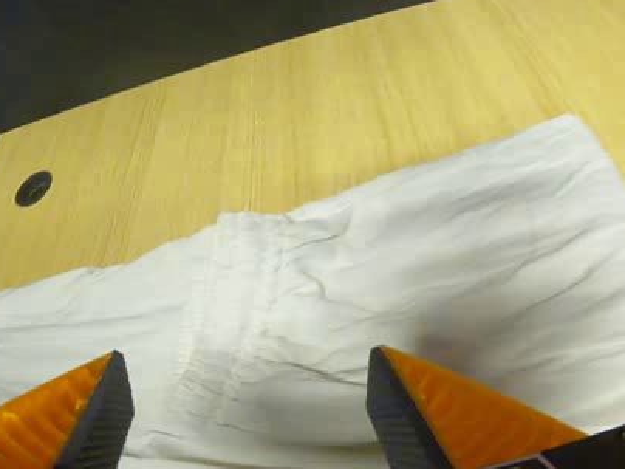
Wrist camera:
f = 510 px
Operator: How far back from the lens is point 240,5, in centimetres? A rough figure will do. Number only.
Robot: 41
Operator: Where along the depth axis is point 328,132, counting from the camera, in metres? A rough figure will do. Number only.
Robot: 0.41
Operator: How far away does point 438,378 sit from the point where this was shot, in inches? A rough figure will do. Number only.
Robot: 5
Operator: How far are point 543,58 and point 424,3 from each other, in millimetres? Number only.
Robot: 136
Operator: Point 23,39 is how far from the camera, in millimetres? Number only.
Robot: 419
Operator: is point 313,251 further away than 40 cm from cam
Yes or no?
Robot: no
